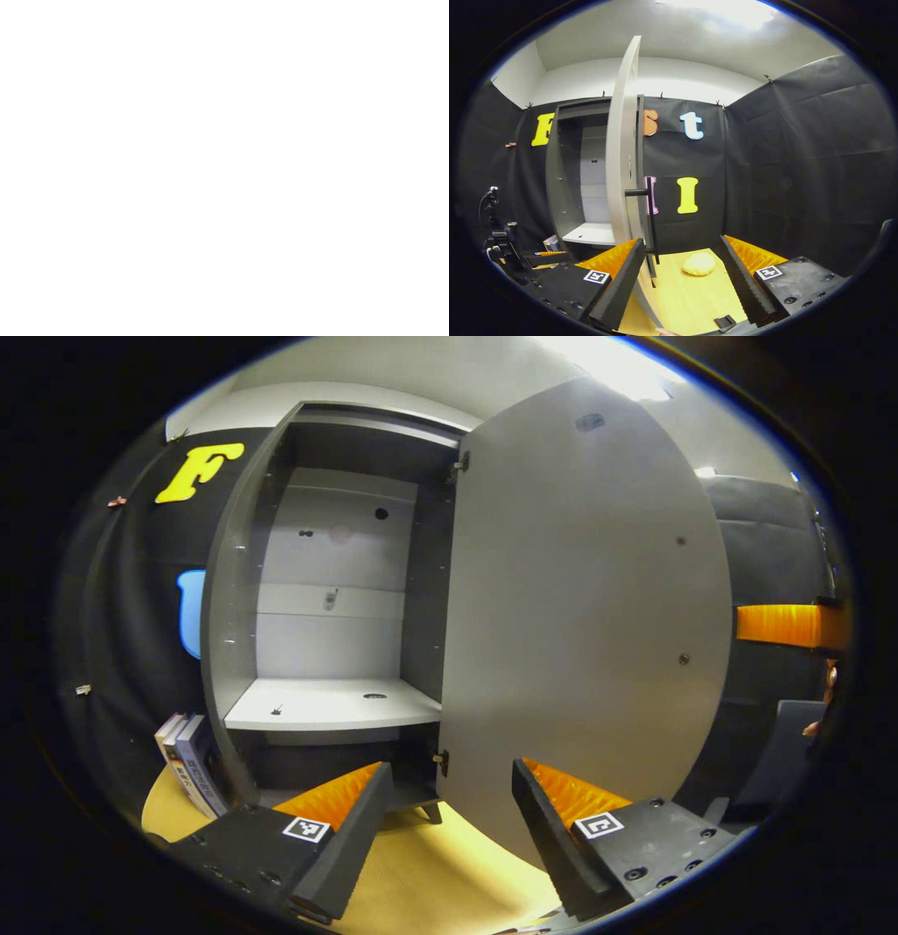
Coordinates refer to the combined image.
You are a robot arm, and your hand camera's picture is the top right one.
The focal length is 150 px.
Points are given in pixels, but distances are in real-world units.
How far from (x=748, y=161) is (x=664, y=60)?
58.06 inches

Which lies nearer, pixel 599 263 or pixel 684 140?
pixel 599 263

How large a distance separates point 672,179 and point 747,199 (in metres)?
0.53

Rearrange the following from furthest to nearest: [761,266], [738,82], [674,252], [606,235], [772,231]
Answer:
[738,82] → [674,252] → [772,231] → [606,235] → [761,266]

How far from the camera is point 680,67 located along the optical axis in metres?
1.26

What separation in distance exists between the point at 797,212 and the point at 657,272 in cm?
76.3

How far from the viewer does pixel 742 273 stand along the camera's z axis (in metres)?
0.06

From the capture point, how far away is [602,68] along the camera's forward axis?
1016 mm

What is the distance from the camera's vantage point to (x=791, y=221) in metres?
0.54

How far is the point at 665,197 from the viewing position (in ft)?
3.16

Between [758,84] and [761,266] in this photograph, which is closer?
[761,266]

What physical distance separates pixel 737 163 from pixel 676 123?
551mm

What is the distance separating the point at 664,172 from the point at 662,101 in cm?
61.4

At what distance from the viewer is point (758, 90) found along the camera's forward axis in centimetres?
75.9

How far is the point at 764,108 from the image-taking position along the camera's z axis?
737mm

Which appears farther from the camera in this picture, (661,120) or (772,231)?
(661,120)

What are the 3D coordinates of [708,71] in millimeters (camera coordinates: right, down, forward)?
(387, -1271, 1356)

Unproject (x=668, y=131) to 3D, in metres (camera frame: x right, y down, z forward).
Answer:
(-0.039, -0.288, 1.017)

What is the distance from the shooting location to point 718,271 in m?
0.52

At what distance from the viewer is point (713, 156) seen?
108.2 cm

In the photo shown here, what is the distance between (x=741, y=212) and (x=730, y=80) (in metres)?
1.63

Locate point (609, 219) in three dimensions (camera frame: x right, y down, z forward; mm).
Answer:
(-326, 291, 668)

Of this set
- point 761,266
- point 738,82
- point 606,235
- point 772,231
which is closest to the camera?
point 761,266
